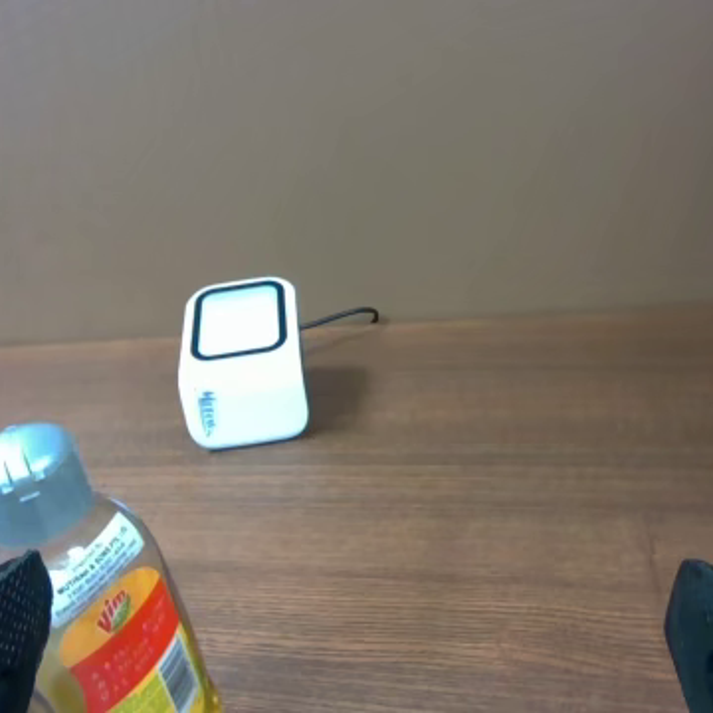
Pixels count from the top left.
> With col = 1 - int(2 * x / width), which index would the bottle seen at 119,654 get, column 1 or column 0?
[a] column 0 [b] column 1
[b]
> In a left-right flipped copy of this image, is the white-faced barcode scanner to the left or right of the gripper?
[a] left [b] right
[b]
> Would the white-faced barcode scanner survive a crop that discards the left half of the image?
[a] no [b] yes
[a]
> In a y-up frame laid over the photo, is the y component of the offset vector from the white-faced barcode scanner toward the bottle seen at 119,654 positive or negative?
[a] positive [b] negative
[b]
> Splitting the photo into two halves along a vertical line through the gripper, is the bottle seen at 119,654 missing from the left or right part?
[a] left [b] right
[b]
